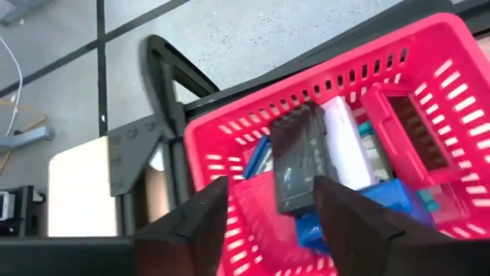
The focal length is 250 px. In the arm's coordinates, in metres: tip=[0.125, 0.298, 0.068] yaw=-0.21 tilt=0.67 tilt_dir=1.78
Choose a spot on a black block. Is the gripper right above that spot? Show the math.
Black block: pixel (300, 156)
Going straight down, the gripper lands at: (280, 187)
Error right in the picture ≈ 0.012 m
Error up in the picture ≈ 0.017 m
Picture right, in the arm's axes = (cos(yaw), sin(yaw)) = (cos(-0.21), sin(-0.21)) = (0.978, -0.208)
Picture up, in the arm's axes = (-sin(yaw), cos(yaw)) = (0.208, 0.978)
Move = error right × picture right + error up × picture up = 0.012 × (0.978, -0.208) + 0.017 × (0.208, 0.978) = (0.015, 0.014) m
New position = tip + move = (0.125, 0.298) + (0.015, 0.014) = (0.140, 0.312) m
Length of the move = √(0.015² + 0.014²) = 0.021 m
Lined up (within 0.02 m)? 0.021 ≥ 0.02, so no
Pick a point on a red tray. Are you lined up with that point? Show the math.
Red tray: pixel (306, 77)
Going straight down, the gripper lands at: (280, 187)
Error right in the picture ≈ 0.019 m
Error up in the picture ≈ 0.056 m
Picture right, in the arm's axes = (cos(yaw), sin(yaw)) = (cos(-0.21), sin(-0.21)) = (0.978, -0.208)
Picture up, in the arm's axes = (-sin(yaw), cos(yaw)) = (0.208, 0.978)
Move = error right × picture right + error up × picture up = 0.019 × (0.978, -0.208) + 0.056 × (0.208, 0.978) = (0.030, 0.051) m
New position = tip + move = (0.125, 0.298) + (0.030, 0.051) = (0.155, 0.349) m
Length of the move = √(0.030² + 0.051²) = 0.059 m
Lined up (within 0.02 m)? 0.059 ≥ 0.02, so no
